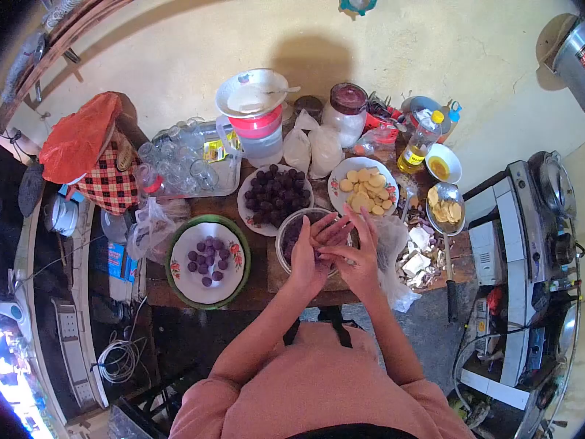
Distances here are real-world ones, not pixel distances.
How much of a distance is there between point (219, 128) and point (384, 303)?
53.0 centimetres

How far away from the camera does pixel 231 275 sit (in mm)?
546

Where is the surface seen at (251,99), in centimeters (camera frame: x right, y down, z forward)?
(-9.3, -26.7, 44.8)

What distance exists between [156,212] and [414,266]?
719 mm

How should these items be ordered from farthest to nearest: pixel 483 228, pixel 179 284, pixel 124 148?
pixel 483 228, pixel 124 148, pixel 179 284

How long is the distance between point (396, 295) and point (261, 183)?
477mm

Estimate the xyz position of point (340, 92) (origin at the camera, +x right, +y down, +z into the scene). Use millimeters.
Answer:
(125, -337, 521)

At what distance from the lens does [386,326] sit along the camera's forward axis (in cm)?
32.8

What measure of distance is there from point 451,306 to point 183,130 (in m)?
1.89

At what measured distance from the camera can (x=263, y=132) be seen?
0.52 m

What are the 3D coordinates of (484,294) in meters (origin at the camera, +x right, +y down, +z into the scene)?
(1.504, 0.597, 1.220)

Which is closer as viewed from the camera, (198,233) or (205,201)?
(198,233)

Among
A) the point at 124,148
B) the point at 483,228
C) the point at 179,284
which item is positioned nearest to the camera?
the point at 179,284

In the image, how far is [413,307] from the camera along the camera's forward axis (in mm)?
1251

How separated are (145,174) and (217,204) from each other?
0.882 feet

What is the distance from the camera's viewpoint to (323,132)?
0.57 meters

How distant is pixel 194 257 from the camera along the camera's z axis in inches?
22.14

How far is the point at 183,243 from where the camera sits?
0.57 m

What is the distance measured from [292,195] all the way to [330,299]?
0.30 m

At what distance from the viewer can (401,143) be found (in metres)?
0.67

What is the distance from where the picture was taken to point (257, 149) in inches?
23.36
